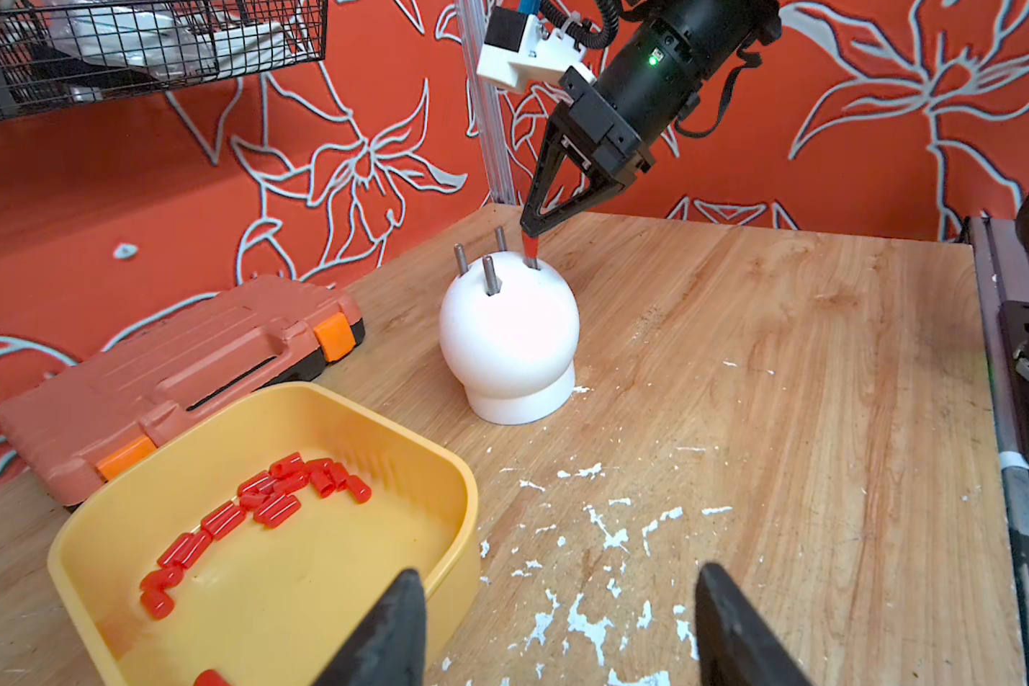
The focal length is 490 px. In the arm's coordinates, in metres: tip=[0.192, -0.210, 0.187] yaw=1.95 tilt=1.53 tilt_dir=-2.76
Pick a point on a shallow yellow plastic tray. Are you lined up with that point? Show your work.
Shallow yellow plastic tray: pixel (279, 591)
Where the gripper would land if lowered straight down: below the picture
Offset right in the picture ≈ -0.203 m
Offset up in the picture ≈ 0.129 m
Picture right, in the arm's axes = (cos(yaw), sin(yaw)) = (cos(1.95), sin(1.95)) = (-0.370, 0.929)
Picture up, in the arm's axes = (-sin(yaw), cos(yaw)) = (-0.929, -0.370)
Move = offset right * picture right + offset up * picture up = -0.203 * (-0.370, 0.929) + 0.129 * (-0.929, -0.370) = (-0.045, -0.236) m
Goal = tip + move = (0.192, -0.210) + (-0.045, -0.236) = (0.147, -0.446) m
Distance to move = sqrt((-0.045)^2 + (-0.236)^2) = 0.240 m
Lined up (within 0.02 m)? 0.240 >= 0.02, so no
